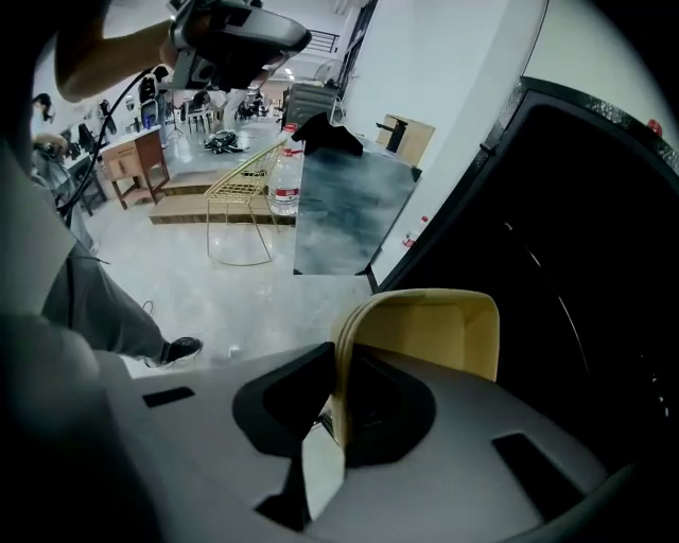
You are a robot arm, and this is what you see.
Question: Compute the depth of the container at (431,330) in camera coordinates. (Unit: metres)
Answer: ~0.145 m

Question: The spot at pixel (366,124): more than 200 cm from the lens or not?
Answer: no

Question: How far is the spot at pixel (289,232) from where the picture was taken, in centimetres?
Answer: ~128.5 cm

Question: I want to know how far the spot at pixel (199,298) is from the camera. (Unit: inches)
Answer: ~30.4 in

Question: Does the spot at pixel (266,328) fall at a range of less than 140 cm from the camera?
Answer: yes

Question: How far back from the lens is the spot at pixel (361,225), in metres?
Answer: ~0.816 m

